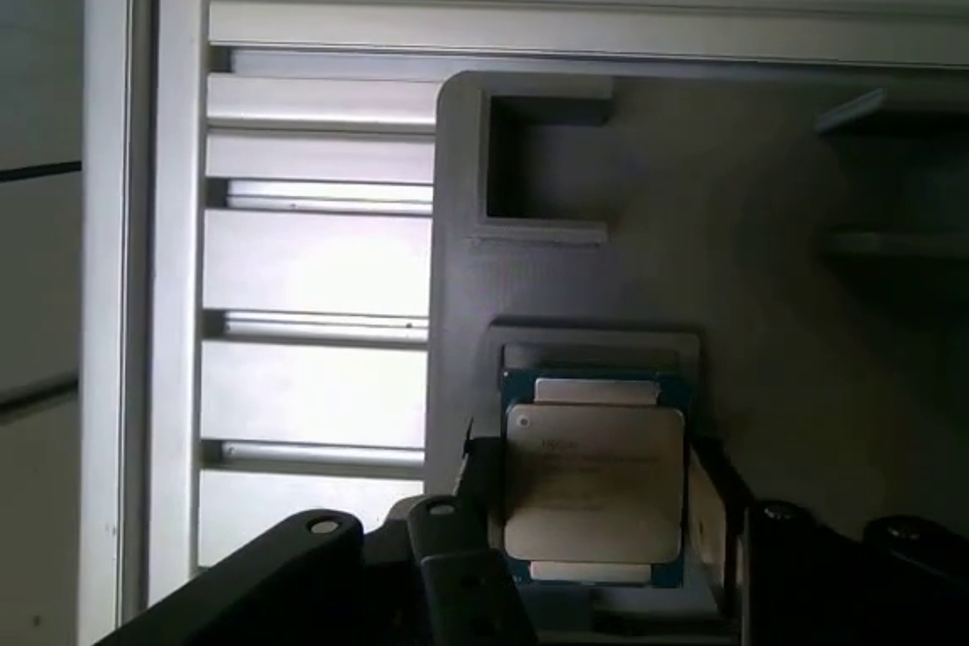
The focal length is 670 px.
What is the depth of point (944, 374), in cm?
18.4
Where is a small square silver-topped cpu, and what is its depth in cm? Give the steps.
Pixel: (596, 470)
Edges: (592, 561), (595, 404)
Size in the image = sqrt((595 - 592)^2 + (561 - 404)^2) = 157 px
True size: about 3.7 cm
Depth = focal length * true size / size in the image = 670 * 3.7 / 157 = 15.8 cm
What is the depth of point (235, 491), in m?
0.202
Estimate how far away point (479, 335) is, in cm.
19.0
